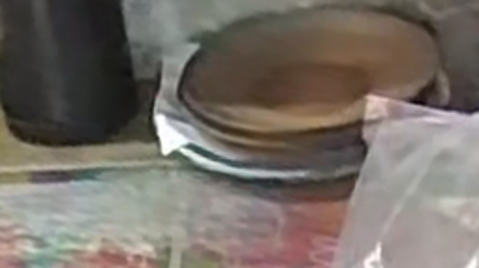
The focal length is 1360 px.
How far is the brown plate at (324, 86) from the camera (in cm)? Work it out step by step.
Endpoints: (180, 77), (437, 77)
Physical size ≈ 11.8 cm
Size in pixels = 437 − 180 = 257 px
Distance = focal length × physical size / size in pixels = 1360 × 11.8 / 257 = 62.4 cm
